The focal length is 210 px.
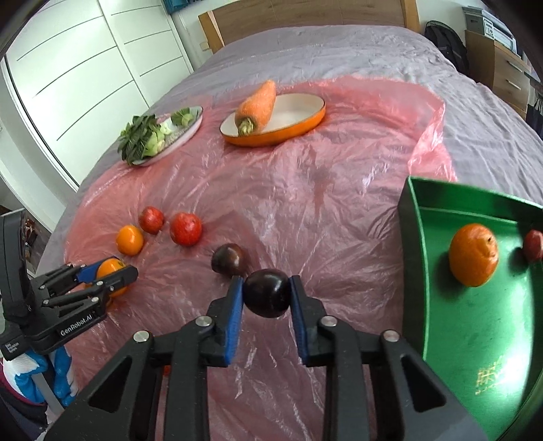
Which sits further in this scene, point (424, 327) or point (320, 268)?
point (320, 268)

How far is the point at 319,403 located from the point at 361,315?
6.3 centimetres

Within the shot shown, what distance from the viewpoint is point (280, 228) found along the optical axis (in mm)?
167

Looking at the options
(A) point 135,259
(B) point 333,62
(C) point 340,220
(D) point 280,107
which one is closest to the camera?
(C) point 340,220

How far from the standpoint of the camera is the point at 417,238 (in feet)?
0.348

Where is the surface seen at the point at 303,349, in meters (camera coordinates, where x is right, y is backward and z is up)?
(0.014, -0.068, -0.045)

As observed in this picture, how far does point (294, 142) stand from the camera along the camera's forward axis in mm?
238

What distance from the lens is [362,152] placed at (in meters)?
0.194

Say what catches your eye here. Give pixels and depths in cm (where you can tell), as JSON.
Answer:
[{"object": "green tray", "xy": [482, 322]}, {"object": "dark plum", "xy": [267, 297], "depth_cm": 10.5}, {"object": "red fruit", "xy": [534, 244]}]

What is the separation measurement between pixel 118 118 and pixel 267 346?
1.320m

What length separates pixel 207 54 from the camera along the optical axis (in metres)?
1.245

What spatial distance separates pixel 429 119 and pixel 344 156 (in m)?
0.136

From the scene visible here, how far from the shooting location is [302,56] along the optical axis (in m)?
0.563

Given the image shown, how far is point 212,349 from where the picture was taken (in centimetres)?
6.6

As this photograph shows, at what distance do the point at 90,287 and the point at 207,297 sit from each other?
108mm

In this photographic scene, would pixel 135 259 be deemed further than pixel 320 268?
Yes

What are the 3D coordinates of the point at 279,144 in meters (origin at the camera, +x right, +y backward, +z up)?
(0.019, -0.249, 0.105)

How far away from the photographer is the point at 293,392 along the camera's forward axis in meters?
0.098
